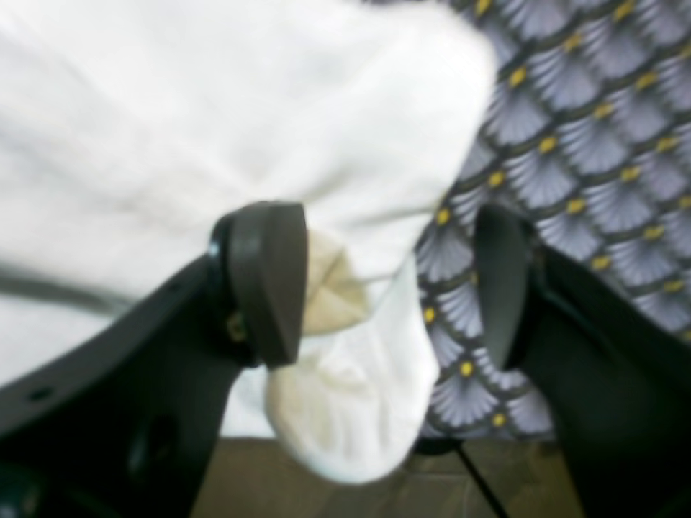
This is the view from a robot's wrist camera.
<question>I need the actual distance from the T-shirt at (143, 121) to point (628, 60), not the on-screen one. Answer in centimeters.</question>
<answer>I'd say 18.1 cm.</answer>
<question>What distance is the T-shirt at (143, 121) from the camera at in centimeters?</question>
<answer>I'd estimate 12.8 cm.</answer>
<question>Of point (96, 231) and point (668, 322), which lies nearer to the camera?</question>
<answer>That's point (96, 231).</answer>
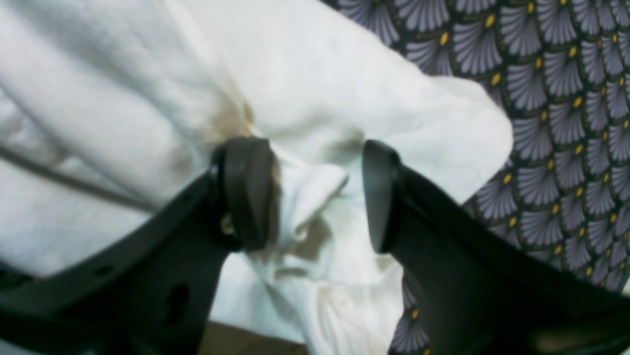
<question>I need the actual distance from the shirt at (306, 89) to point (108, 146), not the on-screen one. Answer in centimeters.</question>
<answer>I'd say 7.6 cm.</answer>
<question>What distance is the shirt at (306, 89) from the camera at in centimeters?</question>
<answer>I'd estimate 11.3 cm.</answer>
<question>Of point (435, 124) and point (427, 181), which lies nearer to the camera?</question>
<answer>That's point (427, 181).</answer>
